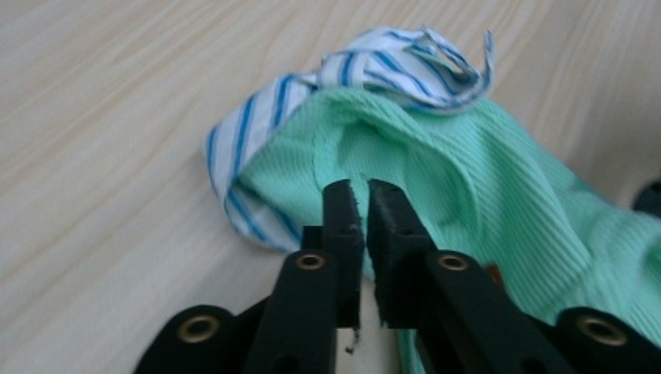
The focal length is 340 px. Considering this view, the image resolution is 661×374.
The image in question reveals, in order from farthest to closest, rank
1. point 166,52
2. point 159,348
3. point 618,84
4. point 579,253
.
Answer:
1. point 618,84
2. point 166,52
3. point 579,253
4. point 159,348

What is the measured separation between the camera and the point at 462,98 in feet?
0.512

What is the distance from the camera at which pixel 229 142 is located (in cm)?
14.1

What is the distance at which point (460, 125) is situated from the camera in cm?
15.8

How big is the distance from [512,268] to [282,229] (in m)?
0.090

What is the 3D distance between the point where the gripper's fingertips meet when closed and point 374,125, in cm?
4.9

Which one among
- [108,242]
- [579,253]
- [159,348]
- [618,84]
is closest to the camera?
[159,348]

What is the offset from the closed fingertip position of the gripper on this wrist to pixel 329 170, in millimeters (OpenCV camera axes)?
(-10, -15, 32)

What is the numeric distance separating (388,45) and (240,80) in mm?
79

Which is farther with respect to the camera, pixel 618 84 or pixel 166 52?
pixel 618 84

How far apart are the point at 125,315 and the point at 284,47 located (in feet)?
0.500

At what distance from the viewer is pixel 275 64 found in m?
0.186

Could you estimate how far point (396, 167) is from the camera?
0.154 m

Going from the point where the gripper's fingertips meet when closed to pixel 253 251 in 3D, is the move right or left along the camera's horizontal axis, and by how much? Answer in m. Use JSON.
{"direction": "left", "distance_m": 0.042}

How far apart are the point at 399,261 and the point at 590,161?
0.532ft

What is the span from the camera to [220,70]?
0.181 metres

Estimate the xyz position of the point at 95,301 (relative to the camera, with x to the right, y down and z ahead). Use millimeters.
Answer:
(-92, 45, 132)

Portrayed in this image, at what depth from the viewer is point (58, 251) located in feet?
0.452

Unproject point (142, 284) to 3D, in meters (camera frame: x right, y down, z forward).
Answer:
(-0.076, 0.039, 0.136)

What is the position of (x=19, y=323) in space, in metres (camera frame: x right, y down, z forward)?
(-0.117, 0.051, 0.127)

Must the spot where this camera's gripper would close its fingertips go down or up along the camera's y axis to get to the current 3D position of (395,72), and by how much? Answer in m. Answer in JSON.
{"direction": "up", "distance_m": 0.062}

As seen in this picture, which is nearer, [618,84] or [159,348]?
[159,348]

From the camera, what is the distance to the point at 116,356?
125mm

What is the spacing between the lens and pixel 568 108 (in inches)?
7.57

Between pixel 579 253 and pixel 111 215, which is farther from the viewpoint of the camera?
pixel 111 215

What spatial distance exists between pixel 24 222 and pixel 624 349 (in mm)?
196

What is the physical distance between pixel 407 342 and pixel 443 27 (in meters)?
0.185
